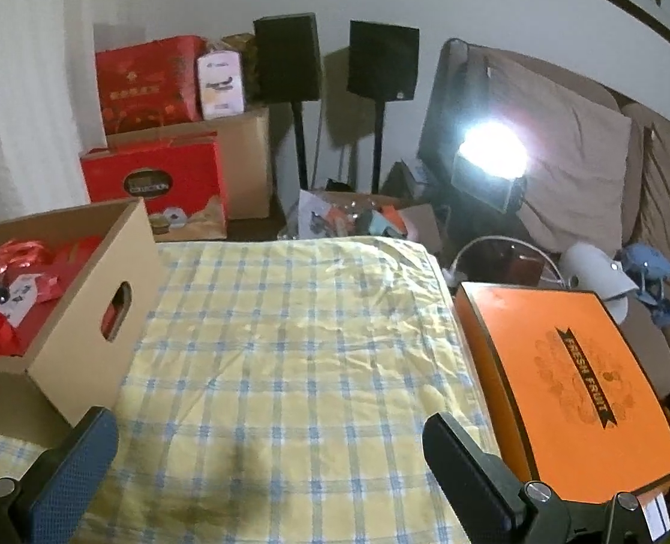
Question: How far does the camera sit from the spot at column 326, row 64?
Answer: Relative to the camera, the spot at column 326, row 64 sits at a depth of 99.9 cm.

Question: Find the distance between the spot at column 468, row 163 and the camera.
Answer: The scene depth at the spot at column 468, row 163 is 67.4 cm.

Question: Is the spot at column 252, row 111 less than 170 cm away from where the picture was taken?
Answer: yep

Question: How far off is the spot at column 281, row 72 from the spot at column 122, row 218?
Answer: Straight-line distance, the spot at column 122, row 218 to the spot at column 281, row 72: 62.8 cm.

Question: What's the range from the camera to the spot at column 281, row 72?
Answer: The distance between the lens and the spot at column 281, row 72 is 77.0 cm.

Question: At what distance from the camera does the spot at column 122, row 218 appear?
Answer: Seen from the camera, the spot at column 122, row 218 lies at a depth of 30.7 cm.

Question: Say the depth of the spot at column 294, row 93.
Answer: Relative to the camera, the spot at column 294, row 93 sits at a depth of 80.9 cm.

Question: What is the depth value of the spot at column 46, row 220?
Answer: The camera sees the spot at column 46, row 220 at a depth of 32.9 cm.

